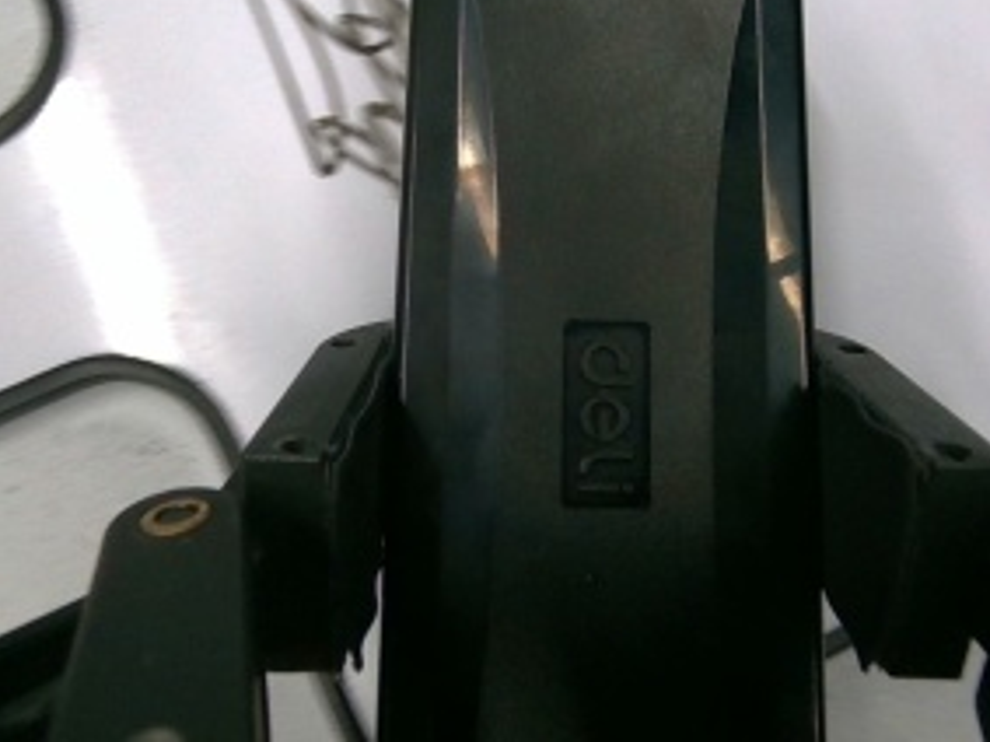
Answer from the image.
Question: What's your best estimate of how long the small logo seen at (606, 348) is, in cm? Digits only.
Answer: 1.8

